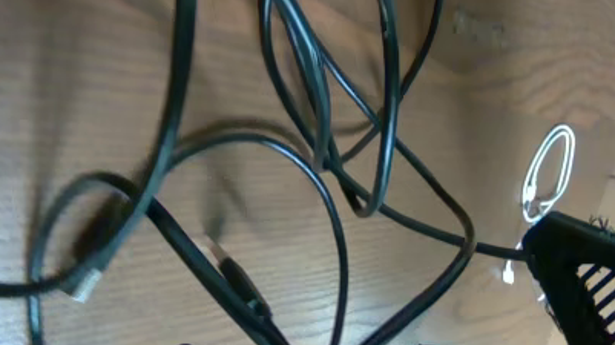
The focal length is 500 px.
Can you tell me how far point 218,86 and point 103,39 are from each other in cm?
5.2

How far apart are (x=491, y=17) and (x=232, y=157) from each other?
0.231m

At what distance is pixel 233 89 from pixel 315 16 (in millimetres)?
56

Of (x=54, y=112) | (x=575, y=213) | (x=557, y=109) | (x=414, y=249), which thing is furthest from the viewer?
(x=575, y=213)

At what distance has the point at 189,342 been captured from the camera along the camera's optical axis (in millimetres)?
244

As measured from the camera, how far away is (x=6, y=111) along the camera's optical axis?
0.522 ft

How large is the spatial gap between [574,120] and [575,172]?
9.4 centimetres

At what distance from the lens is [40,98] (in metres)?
0.165

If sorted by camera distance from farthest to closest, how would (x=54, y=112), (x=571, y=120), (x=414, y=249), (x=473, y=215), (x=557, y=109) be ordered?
1. (x=571, y=120)
2. (x=557, y=109)
3. (x=473, y=215)
4. (x=414, y=249)
5. (x=54, y=112)

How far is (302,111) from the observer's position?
0.829 feet

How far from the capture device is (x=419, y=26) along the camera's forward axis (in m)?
0.301

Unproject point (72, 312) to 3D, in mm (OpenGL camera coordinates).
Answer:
(-93, -56, -195)

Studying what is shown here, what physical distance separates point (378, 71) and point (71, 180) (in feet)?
0.571

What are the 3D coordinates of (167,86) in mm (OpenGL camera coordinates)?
(-53, 33, -192)

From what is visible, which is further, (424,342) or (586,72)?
(586,72)

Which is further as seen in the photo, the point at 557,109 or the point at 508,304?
the point at 508,304

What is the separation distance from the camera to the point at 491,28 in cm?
36.0

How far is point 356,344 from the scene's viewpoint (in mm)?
360

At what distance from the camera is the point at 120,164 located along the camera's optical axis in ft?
0.629

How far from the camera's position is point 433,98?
1.099ft

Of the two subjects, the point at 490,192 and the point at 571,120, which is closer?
the point at 490,192

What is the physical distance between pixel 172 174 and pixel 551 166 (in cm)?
46.2

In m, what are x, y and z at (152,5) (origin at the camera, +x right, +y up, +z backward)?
(-0.056, 0.060, -0.183)
